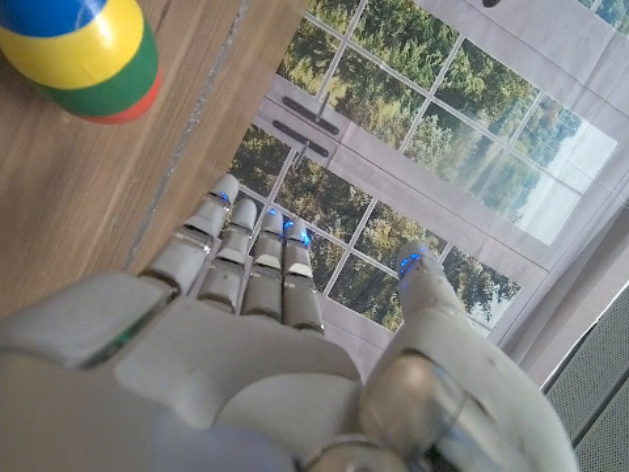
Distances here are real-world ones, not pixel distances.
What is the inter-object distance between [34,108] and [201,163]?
0.275 meters

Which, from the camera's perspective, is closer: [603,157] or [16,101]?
[16,101]

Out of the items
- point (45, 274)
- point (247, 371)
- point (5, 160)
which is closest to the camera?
point (247, 371)

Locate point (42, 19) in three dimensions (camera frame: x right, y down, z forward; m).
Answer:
(-0.096, -0.070, 0.105)

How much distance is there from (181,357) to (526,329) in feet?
2.735

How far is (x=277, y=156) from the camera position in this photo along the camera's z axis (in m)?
0.599

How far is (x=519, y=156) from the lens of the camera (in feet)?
2.021

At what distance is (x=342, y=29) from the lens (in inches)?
22.49

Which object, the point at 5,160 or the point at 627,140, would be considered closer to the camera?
the point at 5,160

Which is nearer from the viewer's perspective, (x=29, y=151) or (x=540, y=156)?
(x=29, y=151)

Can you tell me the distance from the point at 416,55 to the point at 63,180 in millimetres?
603

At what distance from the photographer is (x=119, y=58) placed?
123 millimetres

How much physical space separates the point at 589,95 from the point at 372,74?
43.3 cm

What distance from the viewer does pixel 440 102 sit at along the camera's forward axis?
1.957 ft

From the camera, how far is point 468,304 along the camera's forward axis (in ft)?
2.205

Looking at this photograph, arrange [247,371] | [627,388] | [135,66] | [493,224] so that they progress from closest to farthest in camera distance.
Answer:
[247,371] → [135,66] → [493,224] → [627,388]

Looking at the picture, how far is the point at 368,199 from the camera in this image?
0.623 m

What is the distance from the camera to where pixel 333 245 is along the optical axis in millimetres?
636

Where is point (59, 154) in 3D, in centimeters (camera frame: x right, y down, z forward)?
(-16.2, -4.8, 18.7)

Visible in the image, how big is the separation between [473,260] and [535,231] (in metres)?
0.141

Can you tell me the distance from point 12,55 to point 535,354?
89.6 centimetres

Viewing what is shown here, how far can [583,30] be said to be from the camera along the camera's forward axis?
576 mm

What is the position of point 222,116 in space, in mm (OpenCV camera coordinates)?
(-130, -156, 419)
